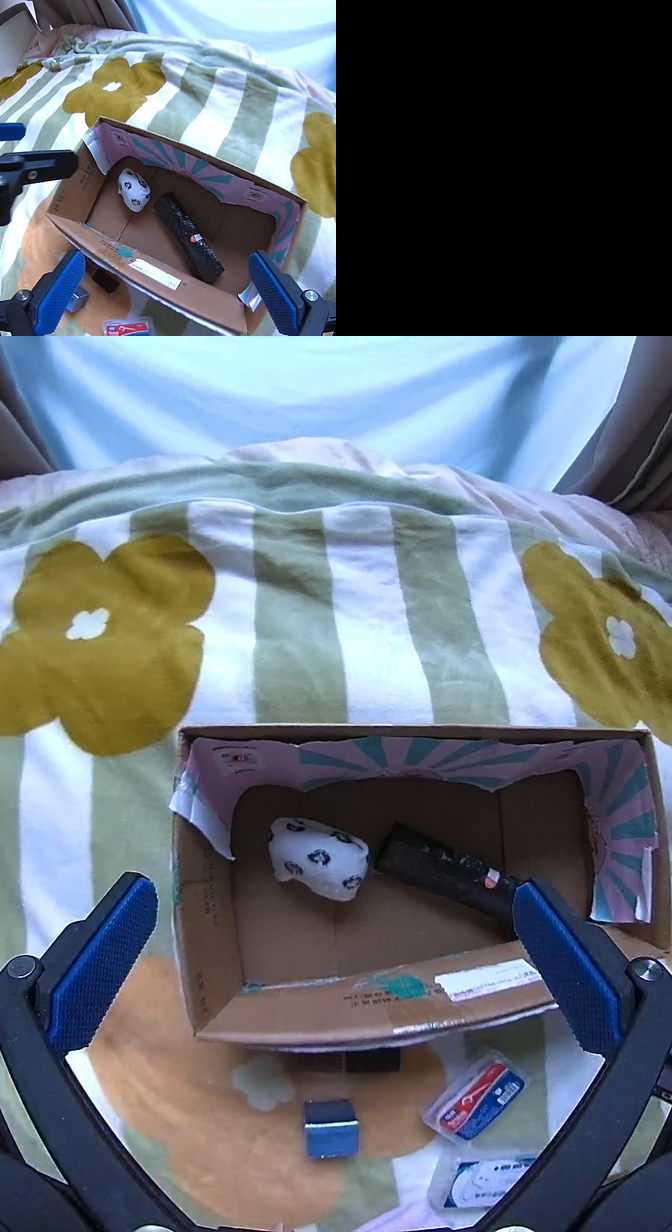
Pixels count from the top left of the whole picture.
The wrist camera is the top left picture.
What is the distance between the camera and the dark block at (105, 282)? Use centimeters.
~27.2 centimeters

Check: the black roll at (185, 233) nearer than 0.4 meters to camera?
yes

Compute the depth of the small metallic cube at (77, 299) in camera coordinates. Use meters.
~0.243 meters

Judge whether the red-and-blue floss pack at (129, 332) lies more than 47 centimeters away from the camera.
no

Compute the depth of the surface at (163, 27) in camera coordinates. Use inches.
~30.4 inches

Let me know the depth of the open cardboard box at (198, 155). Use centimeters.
~25.1 centimeters

